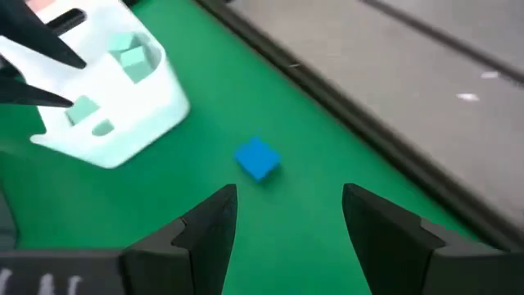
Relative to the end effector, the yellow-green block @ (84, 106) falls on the left.
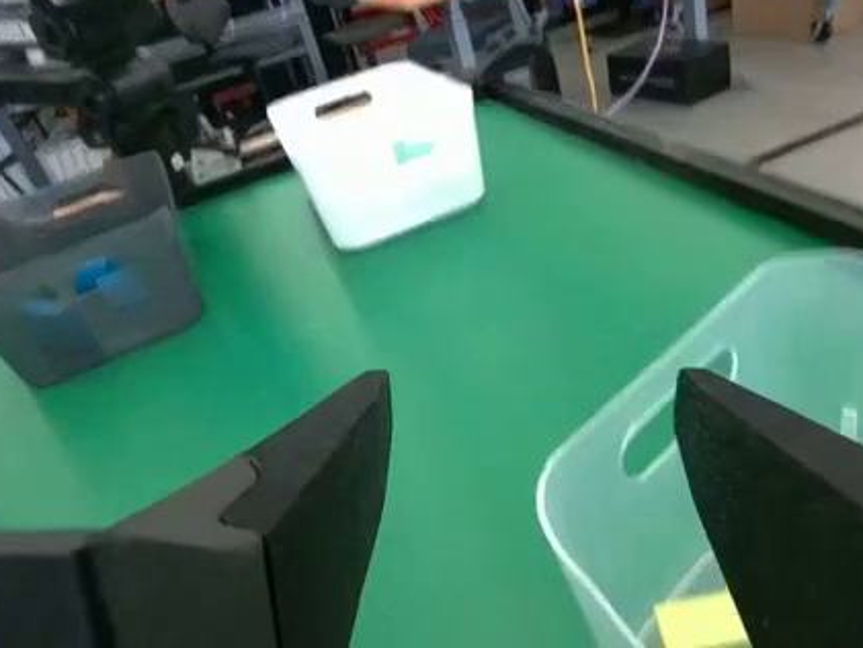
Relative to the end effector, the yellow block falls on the right.
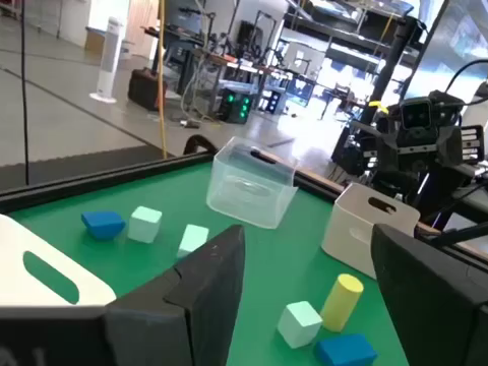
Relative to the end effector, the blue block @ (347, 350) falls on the right.
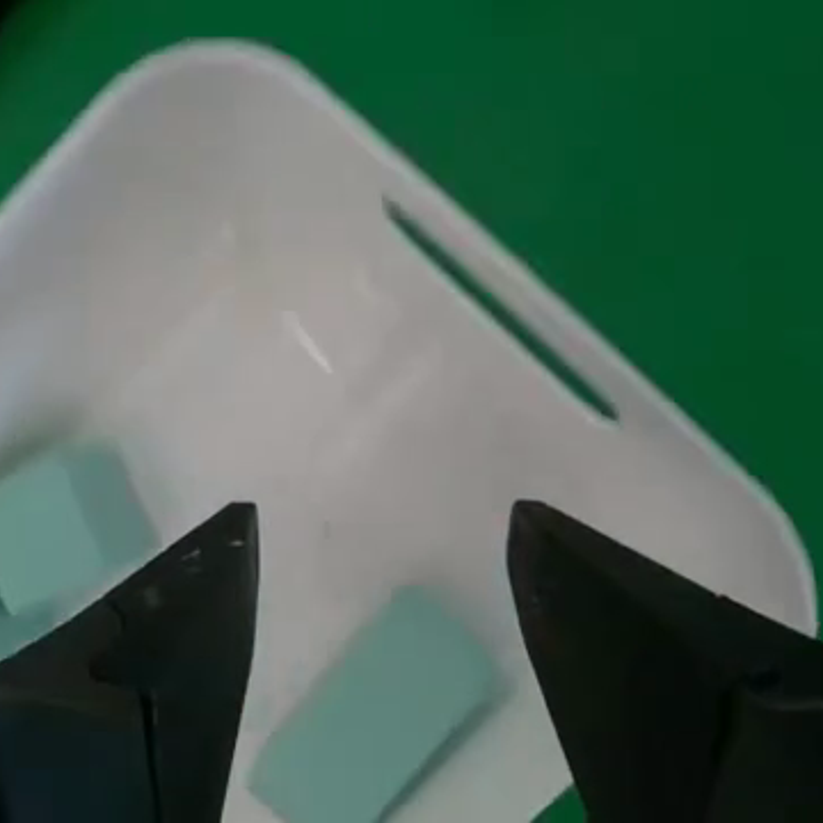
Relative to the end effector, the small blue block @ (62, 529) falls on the left.
